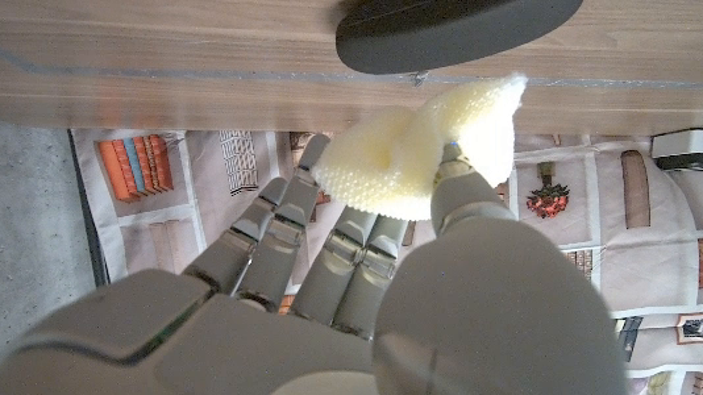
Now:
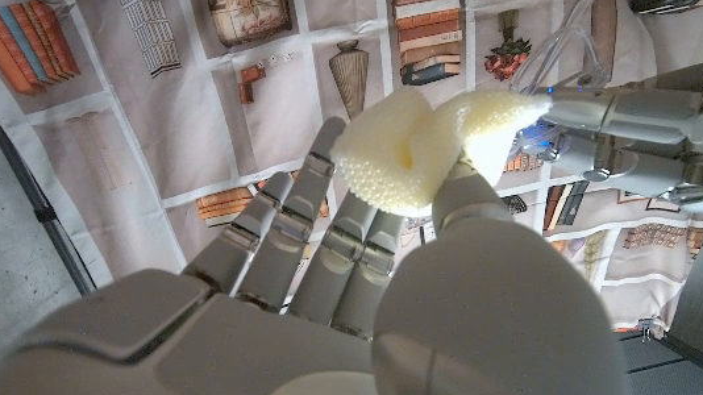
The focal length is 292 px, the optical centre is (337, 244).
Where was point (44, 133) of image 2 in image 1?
[128, 233]
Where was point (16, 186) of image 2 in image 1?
[89, 276]
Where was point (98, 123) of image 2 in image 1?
[176, 229]
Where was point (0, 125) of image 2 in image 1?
[95, 225]
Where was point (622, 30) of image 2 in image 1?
[653, 184]
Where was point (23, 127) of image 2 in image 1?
[112, 227]
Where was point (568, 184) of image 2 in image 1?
[619, 319]
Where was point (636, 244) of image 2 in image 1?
out of view
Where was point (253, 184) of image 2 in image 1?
hidden
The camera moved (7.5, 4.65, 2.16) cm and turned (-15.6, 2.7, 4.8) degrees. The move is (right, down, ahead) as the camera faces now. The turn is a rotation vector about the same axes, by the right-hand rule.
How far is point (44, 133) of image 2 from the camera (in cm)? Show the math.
In image 1: (128, 233)
Lens distortion: small, but non-square pixels can throw off triangulation
Estimated depth ≈ 54.4 cm
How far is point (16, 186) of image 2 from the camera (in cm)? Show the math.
In image 1: (89, 276)
Lens distortion: small
Corrected for the turn = (89, 276) rotated by (15.6, -2.7, -4.8) degrees = (65, 218)
Disparity in x = 65 − 16 = 49 px
Pixels from centre = 65 − 337 = -272 px
Depth = (focal length × move right − pixels from centre × move ahead) ÷ disparity = (292 × 7.5 − (-272) × 2.16) ÷ 49 = (2190 − (-587.52)) ÷ 49 = 2777.52 ÷ 49 = 56.7 cm
